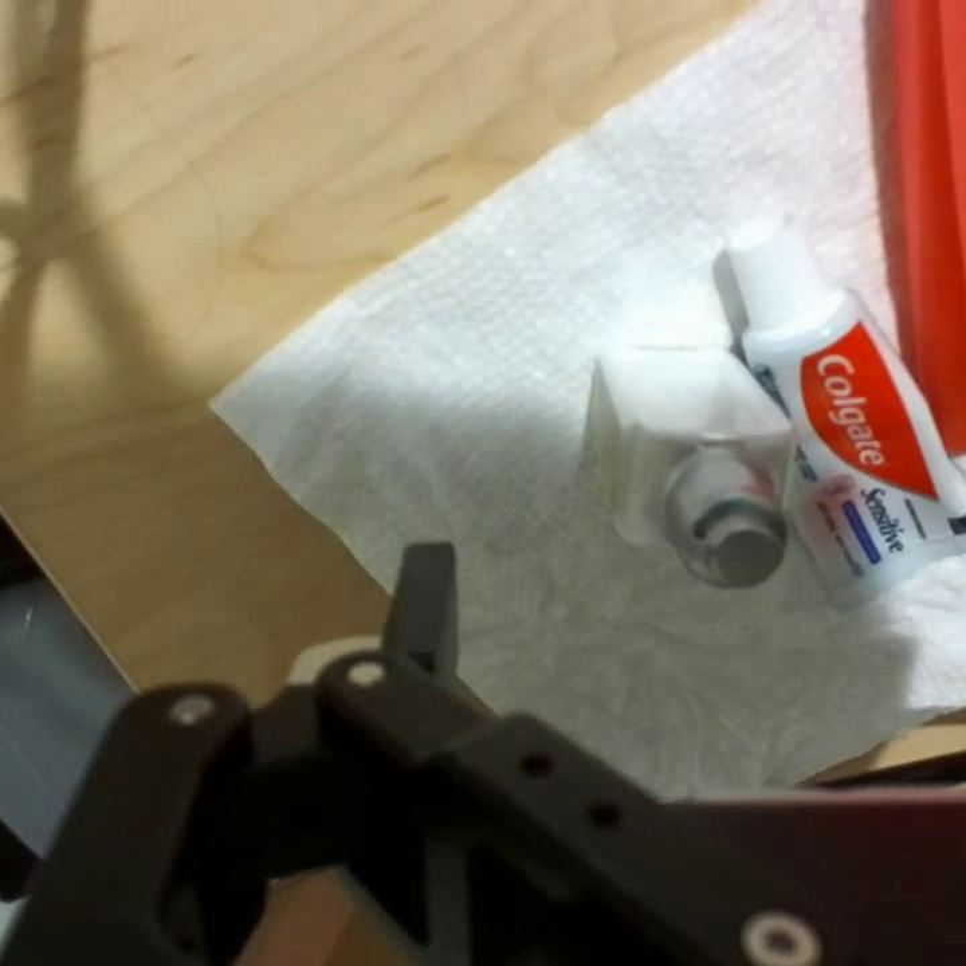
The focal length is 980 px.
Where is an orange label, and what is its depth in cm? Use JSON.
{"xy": [855, 411], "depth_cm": 20.9}
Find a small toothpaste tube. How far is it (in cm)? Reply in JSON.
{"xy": [874, 501], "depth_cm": 23.1}
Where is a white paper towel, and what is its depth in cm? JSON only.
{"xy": [408, 411], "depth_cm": 22.1}
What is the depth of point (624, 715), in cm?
25.8
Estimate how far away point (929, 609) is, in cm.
24.9
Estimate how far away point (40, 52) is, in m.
0.190
